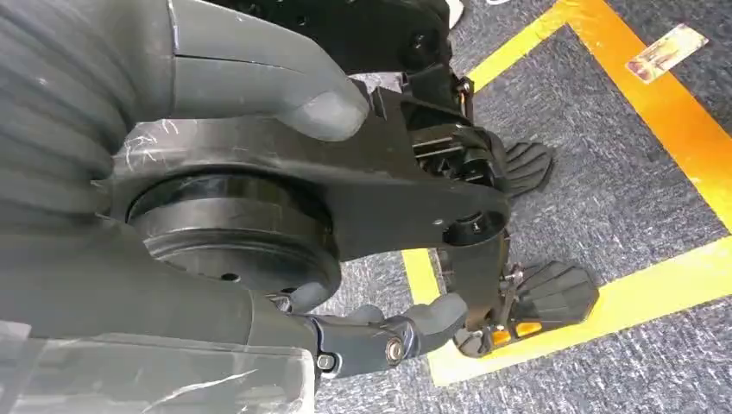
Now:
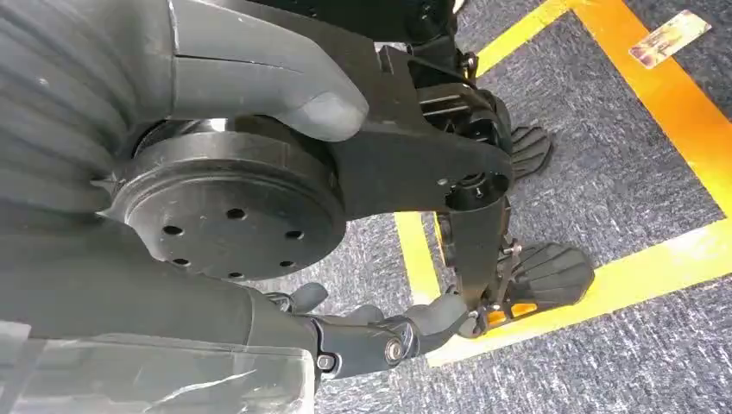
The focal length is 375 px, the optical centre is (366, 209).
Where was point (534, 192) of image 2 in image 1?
[536, 209]
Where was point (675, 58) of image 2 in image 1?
[673, 72]
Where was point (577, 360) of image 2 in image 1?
[584, 381]
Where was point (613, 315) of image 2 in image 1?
[619, 334]
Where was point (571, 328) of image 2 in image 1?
[576, 347]
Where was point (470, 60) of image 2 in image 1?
[466, 85]
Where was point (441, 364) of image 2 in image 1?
[447, 384]
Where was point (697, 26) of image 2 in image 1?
[694, 40]
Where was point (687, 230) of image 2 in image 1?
[691, 248]
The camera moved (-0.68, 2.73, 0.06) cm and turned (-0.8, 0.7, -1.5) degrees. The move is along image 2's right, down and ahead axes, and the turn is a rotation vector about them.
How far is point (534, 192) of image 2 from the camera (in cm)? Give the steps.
Match in image 1: (536, 209)
Lens distortion: small
Corrected for the turn = (536, 209) rotated by (0.8, -0.7, 1.5) degrees = (531, 208)
Parallax in y = 208 - 192 = 16 px
Pixels from centre = 208 - 209 = -1 px
Depth = (focal length * move down - pixels from centre * move ahead) / parallax = (375 * 2.73 - (-1) * 0.06) / 16 = (1023.75 - (-0.06)) / 16 = 1023.81 / 16 = 64.0 cm
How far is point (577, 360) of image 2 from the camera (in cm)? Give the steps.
Match in image 1: (584, 381)
Lens distortion: small
Corrected for the turn = (584, 381) rotated by (0.8, -0.7, 1.5) degrees = (572, 379)
Parallax in y = 379 - 360 = 19 px
Pixels from centre = 379 - 209 = 170 px
Depth = (focal length * move down - pixels from centre * move ahead) / parallax = (375 * 2.73 - 170 * 0.06) / 19 = (1023.75 - 10.2) / 19 = 1013.55 / 19 = 53.3 cm
